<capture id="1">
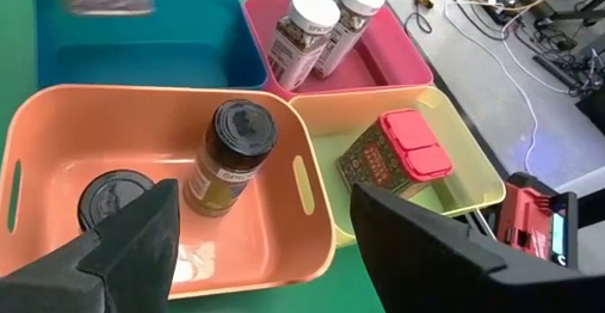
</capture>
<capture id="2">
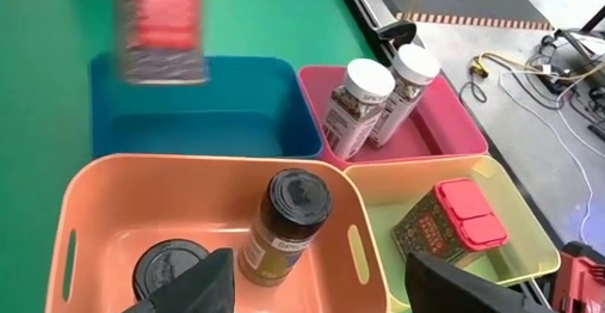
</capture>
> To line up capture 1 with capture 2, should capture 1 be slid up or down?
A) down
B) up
A) down
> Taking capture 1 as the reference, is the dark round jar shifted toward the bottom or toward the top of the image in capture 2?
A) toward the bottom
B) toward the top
A) toward the bottom
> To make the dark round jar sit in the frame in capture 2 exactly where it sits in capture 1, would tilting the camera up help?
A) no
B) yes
A) no
